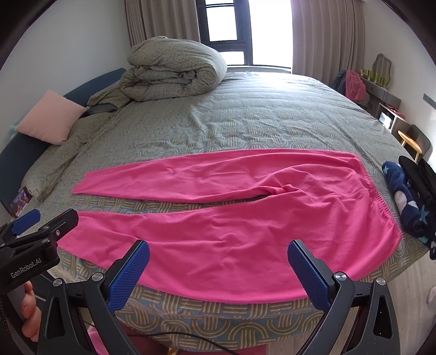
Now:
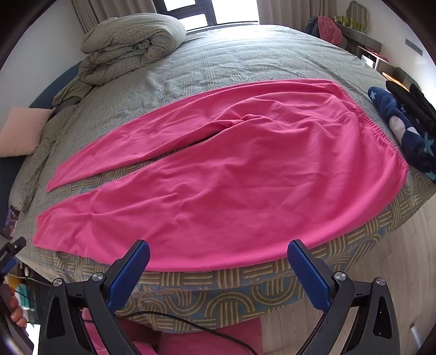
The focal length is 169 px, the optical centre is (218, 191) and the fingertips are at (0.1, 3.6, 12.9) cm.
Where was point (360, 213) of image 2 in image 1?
[357, 272]
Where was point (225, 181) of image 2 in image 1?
[267, 239]
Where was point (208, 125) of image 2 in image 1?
[256, 188]
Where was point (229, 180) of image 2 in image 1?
[270, 239]
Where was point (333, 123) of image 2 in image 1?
[349, 199]
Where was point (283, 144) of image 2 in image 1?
[311, 216]
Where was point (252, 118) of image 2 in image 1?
[292, 190]
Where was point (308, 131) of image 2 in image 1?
[330, 206]
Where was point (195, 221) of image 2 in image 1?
[239, 265]
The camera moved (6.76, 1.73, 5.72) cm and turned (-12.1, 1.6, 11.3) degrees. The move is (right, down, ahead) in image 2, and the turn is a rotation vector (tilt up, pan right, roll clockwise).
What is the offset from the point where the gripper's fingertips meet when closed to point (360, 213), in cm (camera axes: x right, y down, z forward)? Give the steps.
Match in image 1: (357, 272)
Lens distortion: too large to triangulate
Estimated depth ~ 14.4 cm
Right of the camera ~ 16.5 cm
Down from the camera ~ 2.6 cm
From the fingertips = (right, down, depth) - fingertips = (16.5, 2.6, 14.4) - (0.1, 3.6, 12.9) = (16.4, -1.0, 1.5) cm
Between the fingers? no
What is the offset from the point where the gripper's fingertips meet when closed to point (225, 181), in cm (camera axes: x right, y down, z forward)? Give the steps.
Match in image 1: (267, 239)
Lens distortion: too large to triangulate
Estimated depth ~ 20.1 cm
Right of the camera = (x - centre x) * depth / focal length = (225 - 218) * 20.1 / 169 = 0.8 cm
Down from the camera = (y - centre y) * depth / focal length = (181 - 191) * 20.1 / 169 = -1.2 cm
From the fingertips = (right, down, depth) - fingertips = (0.8, -1.2, 20.1) - (0.1, 3.6, 12.9) = (0.7, -4.8, 7.2) cm
Between the fingers? no
